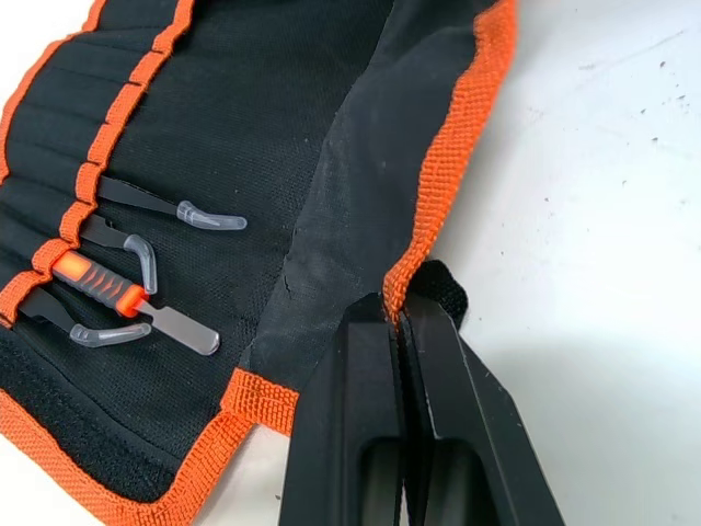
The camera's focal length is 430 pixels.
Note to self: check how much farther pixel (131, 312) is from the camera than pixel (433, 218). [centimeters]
It's 3.8 centimeters deeper.
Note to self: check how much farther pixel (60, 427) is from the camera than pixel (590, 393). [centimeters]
It's 3.7 centimeters deeper.
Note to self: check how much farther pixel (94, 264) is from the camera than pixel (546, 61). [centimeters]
It's 3.4 centimeters deeper.
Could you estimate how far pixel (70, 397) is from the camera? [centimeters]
The depth is 13.2 centimeters.
